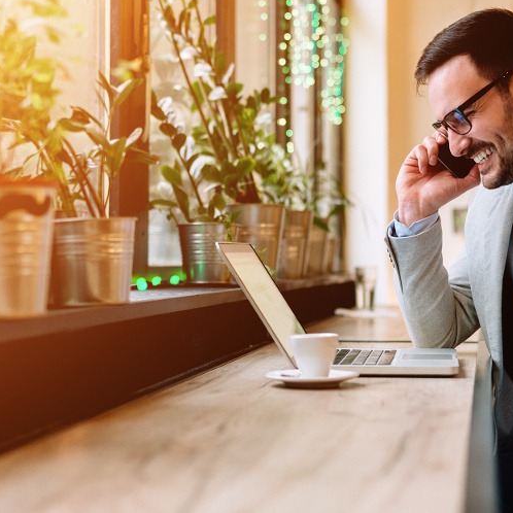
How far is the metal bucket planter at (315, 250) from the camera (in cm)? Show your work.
Edge pixels: (318, 225), (312, 277)
True size ≈ 18.5 cm
Apparent size = √((318 − 312)² + (277 − 225)²) = 52 px
Focal length ≈ 1040 px
Depth = focal length × true size ÷ apparent size = 1040 × 18.5 ÷ 52 = 370.0 cm
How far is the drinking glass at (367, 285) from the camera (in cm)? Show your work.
Edge pixels: (365, 265), (365, 310)
True size ≈ 18.2 cm
Apparent size = 310 − 265 = 45 px
Depth = focal length × true size ÷ apparent size = 1040 × 18.2 ÷ 45 = 420.6 cm
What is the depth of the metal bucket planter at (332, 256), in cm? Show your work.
Edge pixels: (333, 234), (328, 274)
True size ≈ 15.5 cm
Apparent size = √((333 − 328)² + (274 − 234)²) = 40 px
Depth = focal length × true size ÷ apparent size = 1040 × 15.5 ÷ 40 = 403.0 cm
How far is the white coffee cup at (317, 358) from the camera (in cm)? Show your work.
Edge pixels: (289, 344), (338, 344)
True size ≈ 8.4 cm
Apparent size = 338 − 289 = 49 px
Depth = focal length × true size ÷ apparent size = 1040 × 8.4 ÷ 49 = 178.3 cm
